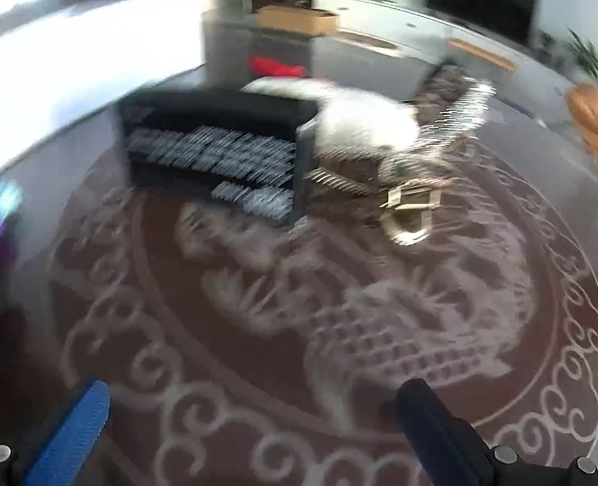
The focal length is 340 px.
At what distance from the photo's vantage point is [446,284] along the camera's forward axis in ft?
0.529

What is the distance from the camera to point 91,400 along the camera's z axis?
0.277 feet

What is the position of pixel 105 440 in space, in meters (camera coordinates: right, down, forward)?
(-0.069, 0.072, 0.095)

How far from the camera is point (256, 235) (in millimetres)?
173

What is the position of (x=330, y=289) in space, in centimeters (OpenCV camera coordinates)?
(1.4, 2.1, 15.3)

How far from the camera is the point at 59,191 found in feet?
0.628

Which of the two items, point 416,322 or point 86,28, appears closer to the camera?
point 416,322

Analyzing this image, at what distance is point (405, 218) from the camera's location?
0.191 metres

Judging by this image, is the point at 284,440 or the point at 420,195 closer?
the point at 284,440

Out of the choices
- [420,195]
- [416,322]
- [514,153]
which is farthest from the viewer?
[514,153]

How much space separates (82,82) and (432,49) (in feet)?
9.559

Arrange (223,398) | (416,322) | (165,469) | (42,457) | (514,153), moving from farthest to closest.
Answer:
(514,153)
(416,322)
(223,398)
(165,469)
(42,457)

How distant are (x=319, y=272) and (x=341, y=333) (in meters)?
0.033

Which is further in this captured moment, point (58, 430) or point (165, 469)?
point (165, 469)

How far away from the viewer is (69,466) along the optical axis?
0.060 metres

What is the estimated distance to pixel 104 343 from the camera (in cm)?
12.2

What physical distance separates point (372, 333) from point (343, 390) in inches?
1.13

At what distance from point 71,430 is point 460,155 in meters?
0.301

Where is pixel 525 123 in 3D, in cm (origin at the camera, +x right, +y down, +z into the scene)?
(30.2, -16.3, 36.0)

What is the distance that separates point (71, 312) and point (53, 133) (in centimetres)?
22.5

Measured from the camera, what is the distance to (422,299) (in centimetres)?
15.4

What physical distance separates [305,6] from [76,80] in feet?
11.351

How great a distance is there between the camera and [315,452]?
103 millimetres
